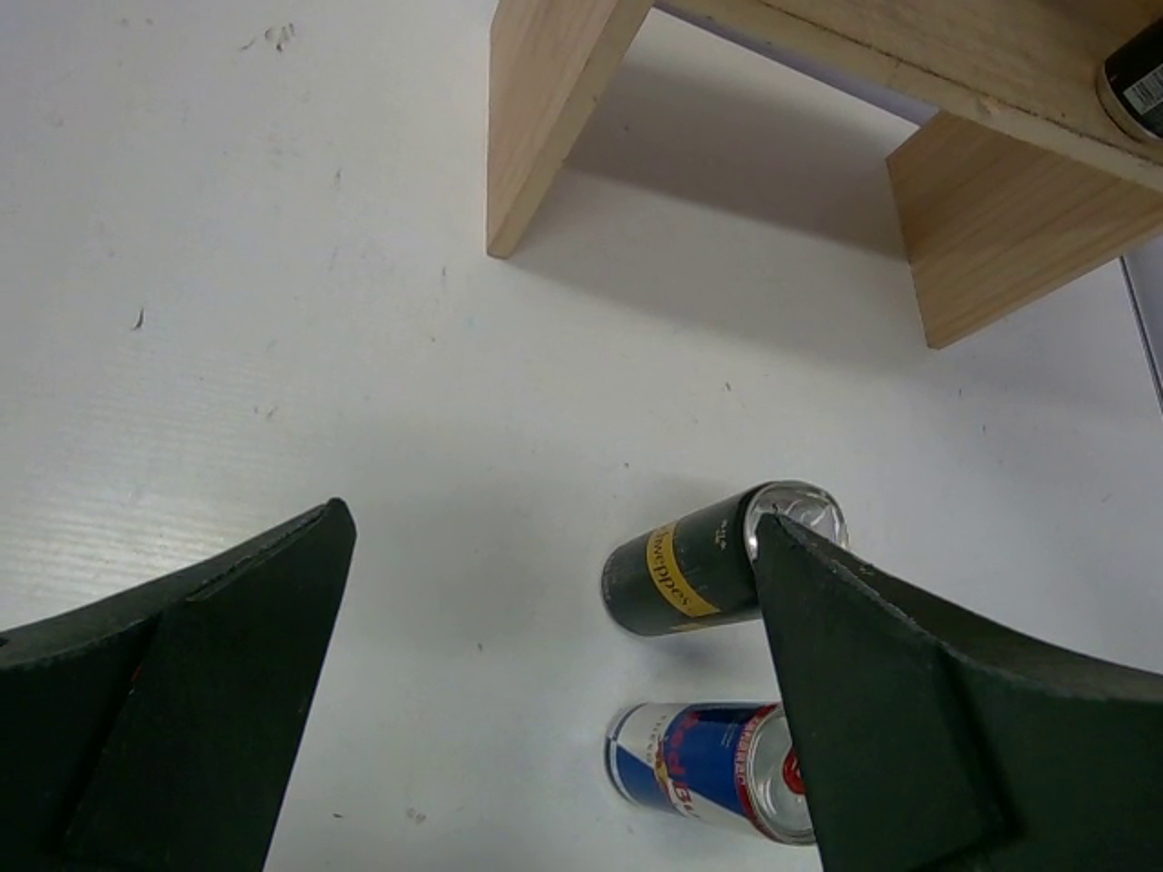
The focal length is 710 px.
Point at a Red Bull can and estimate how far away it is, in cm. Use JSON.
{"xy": [716, 763], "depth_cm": 28.8}
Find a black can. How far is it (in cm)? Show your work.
Location: (676, 580)
Edges: (702, 509), (748, 617)
Size in pixels = sqrt((748 - 702)^2 + (617 - 509)^2) = 117 px
Actual size: about 5.2 cm
Depth = focal length * actual size / size in pixels = 710 * 5.2 / 117 = 31.6 cm
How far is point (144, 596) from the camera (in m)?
0.09
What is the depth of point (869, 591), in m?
0.10
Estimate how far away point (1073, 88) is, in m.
0.38
